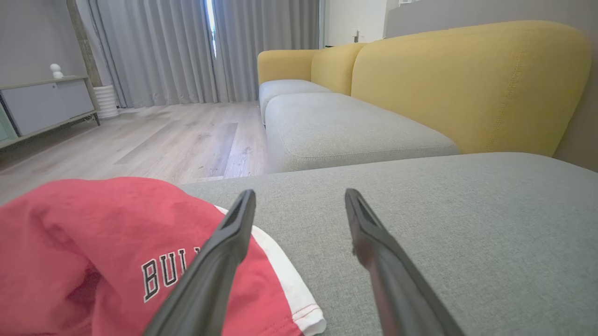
1. Give the depth of the surface at (x=131, y=258) relative to the camera. Tell me briefly.
Maybe 15.6 cm.
2. Give the depth of the shorts at (x=93, y=252) relative to the camera. Tell me briefly.
Maybe 14.3 cm.
3. Give the depth of the surface at (x=74, y=23) relative to the camera. Tell me briefly.
Maybe 215.4 cm.
4. Give the depth of the surface at (x=322, y=272) relative to the camera. Tell me briefly.
Maybe 21.8 cm.
